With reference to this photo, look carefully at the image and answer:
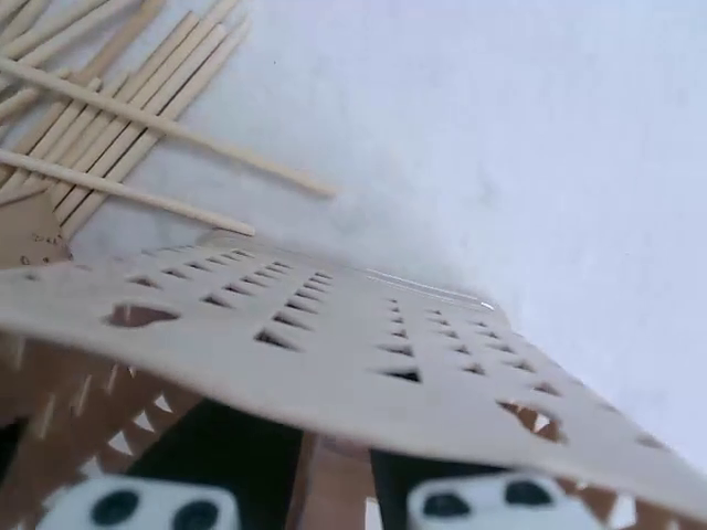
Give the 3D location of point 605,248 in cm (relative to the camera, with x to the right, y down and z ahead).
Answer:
(11.6, -0.4, 22.6)

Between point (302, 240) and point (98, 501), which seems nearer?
point (98, 501)

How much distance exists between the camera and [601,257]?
0.23m

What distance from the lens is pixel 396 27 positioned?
21.8 cm

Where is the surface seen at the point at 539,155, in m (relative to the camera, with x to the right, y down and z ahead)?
(0.084, -0.045, 0.220)

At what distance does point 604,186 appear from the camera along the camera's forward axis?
0.722 ft

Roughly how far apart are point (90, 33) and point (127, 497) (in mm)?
218

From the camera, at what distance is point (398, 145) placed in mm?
226

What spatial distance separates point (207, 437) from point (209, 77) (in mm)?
178

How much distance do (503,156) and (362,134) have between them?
0.206 ft

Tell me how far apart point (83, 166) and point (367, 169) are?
131 millimetres

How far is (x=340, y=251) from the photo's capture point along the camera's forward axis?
0.23 metres

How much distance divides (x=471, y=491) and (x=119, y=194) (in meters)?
0.21

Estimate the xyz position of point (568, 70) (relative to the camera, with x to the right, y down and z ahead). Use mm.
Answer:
(94, -79, 214)

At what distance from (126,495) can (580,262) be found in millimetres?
209

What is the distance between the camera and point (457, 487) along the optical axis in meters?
0.07

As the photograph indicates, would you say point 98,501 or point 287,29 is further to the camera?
point 287,29

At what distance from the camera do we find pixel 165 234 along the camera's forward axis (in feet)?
0.78

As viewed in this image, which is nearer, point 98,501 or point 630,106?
point 98,501

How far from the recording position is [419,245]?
232 mm

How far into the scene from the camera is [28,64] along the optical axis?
0.737ft
